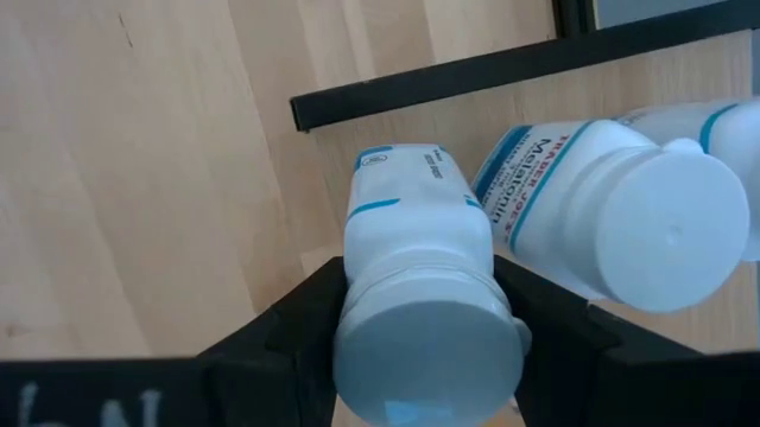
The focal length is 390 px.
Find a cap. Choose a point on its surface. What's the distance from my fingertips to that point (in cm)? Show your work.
Where the fingertips would meet: at (417, 278), depth ≈ 10.9 cm
Cap: at (431, 345), depth ≈ 7.1 cm
Ahead = object depth - fingertip depth = 7.1 - 10.9 = -3.8 cm
Right of the fingertips ≈ -0.1 cm
Down from the fingertips ≈ 0.6 cm
Distance = √(ahead² + right² + down²) = √((-3.8)² + (-0.1)² + 0.6²) = 3.8 cm
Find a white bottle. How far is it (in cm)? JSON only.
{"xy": [619, 212], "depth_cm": 9.0}
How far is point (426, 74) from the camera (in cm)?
12.6
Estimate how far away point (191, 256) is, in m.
0.307
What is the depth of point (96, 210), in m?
0.294
